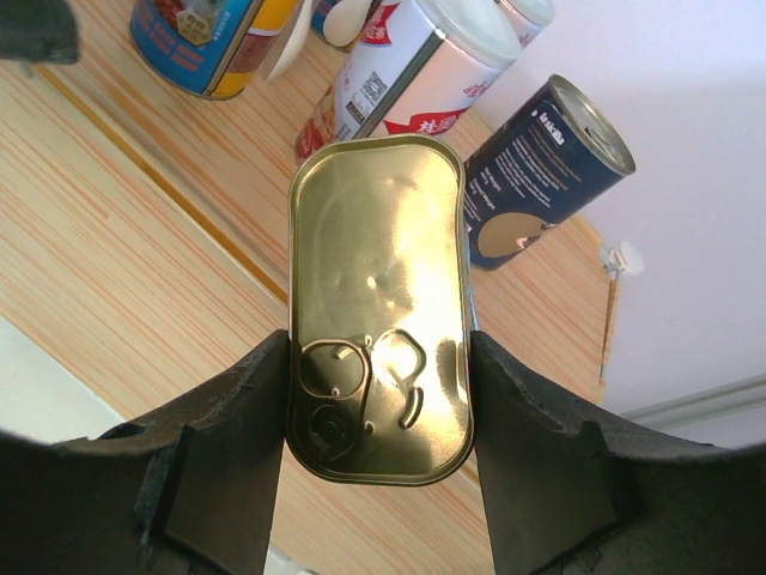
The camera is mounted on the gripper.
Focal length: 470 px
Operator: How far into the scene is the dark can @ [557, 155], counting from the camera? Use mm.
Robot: 258 mm
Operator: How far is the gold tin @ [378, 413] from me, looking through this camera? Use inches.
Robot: 4.8 in
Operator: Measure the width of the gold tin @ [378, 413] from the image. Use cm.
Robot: 5.1 cm
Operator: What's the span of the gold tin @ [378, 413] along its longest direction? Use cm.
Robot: 9.6 cm
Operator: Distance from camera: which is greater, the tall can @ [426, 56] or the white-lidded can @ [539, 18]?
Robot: The white-lidded can
